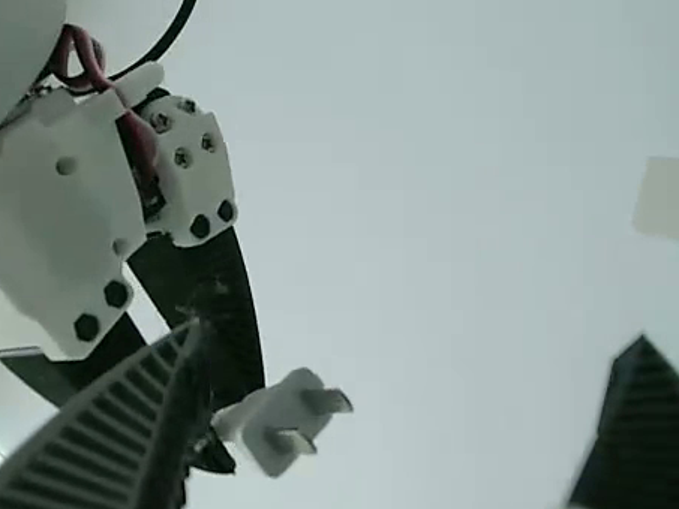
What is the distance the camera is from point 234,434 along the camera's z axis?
15.4 centimetres

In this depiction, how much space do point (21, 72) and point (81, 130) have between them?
1.8 cm

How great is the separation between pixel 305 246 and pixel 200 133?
55.0 cm

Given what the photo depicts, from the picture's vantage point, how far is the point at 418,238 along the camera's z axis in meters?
0.626

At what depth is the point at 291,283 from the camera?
72.9 cm

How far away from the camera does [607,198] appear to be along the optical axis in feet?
1.704

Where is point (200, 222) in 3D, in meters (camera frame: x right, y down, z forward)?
(-0.037, -0.008, 0.175)

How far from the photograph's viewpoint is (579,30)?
1.801 feet

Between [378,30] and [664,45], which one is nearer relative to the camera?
[664,45]

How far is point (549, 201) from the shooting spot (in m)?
0.549

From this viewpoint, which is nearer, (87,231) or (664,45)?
(87,231)

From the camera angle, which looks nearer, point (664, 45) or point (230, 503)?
point (664, 45)

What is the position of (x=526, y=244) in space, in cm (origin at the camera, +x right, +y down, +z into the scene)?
(14.9, -0.8, 55.7)

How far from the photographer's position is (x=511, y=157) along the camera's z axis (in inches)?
22.65

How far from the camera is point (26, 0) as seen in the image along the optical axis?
134 mm

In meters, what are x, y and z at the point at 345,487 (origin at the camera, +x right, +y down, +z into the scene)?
(0.005, 0.215, 0.645)

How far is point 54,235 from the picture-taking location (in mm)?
142

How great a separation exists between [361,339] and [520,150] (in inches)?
8.90

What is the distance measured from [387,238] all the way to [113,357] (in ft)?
1.638

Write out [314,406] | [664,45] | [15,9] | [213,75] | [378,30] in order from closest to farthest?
[15,9] < [314,406] < [664,45] < [378,30] < [213,75]

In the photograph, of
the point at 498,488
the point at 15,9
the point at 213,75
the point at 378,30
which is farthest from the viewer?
the point at 213,75

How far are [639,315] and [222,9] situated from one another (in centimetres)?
65.5

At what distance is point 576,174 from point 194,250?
423mm
